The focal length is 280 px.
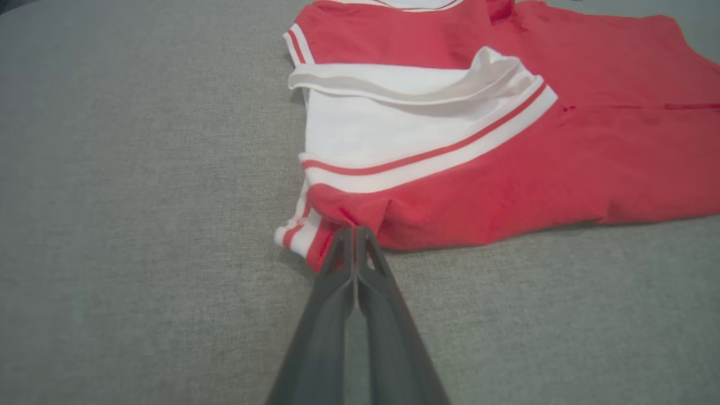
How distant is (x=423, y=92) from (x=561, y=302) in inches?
4.95

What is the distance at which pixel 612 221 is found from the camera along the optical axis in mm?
144

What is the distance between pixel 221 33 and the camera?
8.00 inches

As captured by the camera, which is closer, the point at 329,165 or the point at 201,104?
the point at 329,165

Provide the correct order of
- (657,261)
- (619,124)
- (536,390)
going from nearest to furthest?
(536,390) → (657,261) → (619,124)

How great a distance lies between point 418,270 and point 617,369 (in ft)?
0.329

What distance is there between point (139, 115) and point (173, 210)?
7.4 centimetres

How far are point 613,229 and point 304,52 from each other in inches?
8.41

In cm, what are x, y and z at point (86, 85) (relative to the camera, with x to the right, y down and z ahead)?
(-17.5, -8.3, 16.6)

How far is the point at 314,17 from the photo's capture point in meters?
0.200

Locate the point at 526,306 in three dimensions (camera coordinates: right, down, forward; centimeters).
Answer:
(7.6, 4.1, 12.2)

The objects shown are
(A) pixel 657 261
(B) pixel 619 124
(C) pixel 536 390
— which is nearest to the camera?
(C) pixel 536 390

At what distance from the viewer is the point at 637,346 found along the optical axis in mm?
121

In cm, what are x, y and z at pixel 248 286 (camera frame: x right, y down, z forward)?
(-4.6, 3.0, 11.5)

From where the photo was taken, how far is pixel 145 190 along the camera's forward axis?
130 millimetres

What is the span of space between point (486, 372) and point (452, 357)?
0.015 meters

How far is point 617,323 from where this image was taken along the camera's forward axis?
0.123m

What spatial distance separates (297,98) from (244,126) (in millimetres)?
37

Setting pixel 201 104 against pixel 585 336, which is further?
pixel 201 104

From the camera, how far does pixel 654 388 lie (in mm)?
115

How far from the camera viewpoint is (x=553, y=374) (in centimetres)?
11.3

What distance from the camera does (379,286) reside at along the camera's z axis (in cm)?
7.7

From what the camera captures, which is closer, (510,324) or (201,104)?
(510,324)
